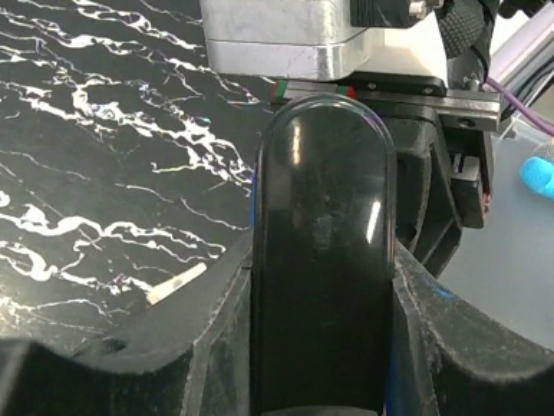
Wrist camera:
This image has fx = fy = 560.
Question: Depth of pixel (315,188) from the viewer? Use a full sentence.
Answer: Seen from the camera, pixel (315,188) lies at a depth of 0.108 metres.

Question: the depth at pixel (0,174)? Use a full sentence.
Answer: Pixel (0,174) lies at roughly 0.495 metres from the camera.

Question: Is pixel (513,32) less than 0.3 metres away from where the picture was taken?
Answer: no

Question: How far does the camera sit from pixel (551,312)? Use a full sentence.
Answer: Pixel (551,312) is at a depth of 0.682 metres.

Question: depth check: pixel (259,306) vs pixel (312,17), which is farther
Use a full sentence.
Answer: Comparing pixel (259,306) with pixel (312,17), the object at greater depth is pixel (312,17).

